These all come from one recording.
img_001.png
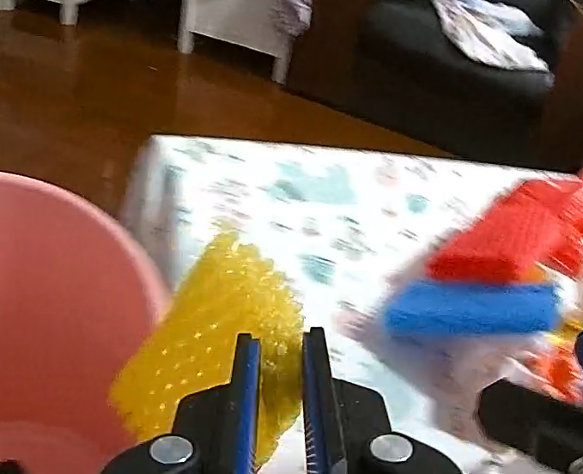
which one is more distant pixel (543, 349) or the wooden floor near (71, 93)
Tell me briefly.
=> The wooden floor near (71, 93), I'd say.
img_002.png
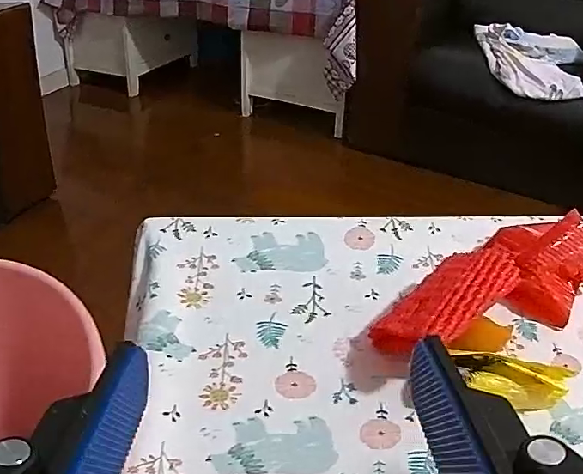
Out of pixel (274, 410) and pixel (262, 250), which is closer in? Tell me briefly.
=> Going with pixel (274, 410).
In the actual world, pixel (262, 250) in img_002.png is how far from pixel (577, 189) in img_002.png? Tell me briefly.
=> Best guess: 1223 millimeters.
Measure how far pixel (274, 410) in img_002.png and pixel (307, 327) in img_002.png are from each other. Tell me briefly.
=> 68 millimeters or so.
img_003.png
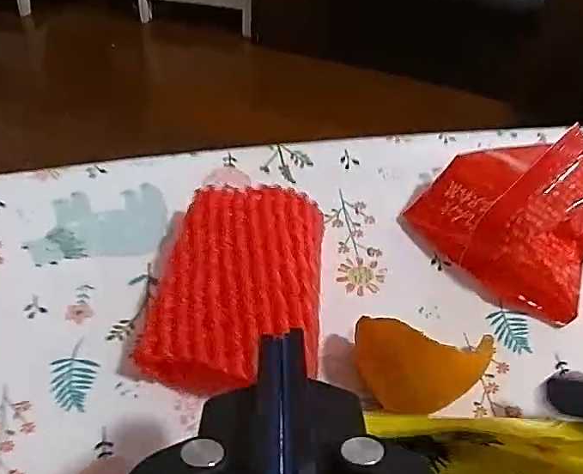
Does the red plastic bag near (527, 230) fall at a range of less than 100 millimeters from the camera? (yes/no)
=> no
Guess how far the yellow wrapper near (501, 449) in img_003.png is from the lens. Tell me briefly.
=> 146 millimeters.
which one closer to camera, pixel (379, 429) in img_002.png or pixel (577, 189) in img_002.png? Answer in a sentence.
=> That's pixel (379, 429) in img_002.png.
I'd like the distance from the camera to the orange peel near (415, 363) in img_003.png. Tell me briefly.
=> About 169 millimeters.
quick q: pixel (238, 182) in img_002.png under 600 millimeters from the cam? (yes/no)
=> no
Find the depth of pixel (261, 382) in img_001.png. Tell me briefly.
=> 118 millimeters or so.
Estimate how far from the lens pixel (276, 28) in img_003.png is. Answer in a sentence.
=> Pixel (276, 28) in img_003.png sits about 1337 millimeters away.
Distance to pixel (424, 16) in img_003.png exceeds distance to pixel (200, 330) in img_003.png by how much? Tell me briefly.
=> Estimated 977 millimeters.
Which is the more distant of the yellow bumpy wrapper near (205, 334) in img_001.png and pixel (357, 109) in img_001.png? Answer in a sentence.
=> Pixel (357, 109) in img_001.png, it's more distant.
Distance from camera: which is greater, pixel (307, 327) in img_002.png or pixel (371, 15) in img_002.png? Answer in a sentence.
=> Pixel (371, 15) in img_002.png is further away.
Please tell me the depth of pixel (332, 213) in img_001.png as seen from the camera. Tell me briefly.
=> Estimated at 349 millimeters.
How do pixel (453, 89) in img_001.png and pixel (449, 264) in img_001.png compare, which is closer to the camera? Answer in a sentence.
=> It's pixel (449, 264) in img_001.png.
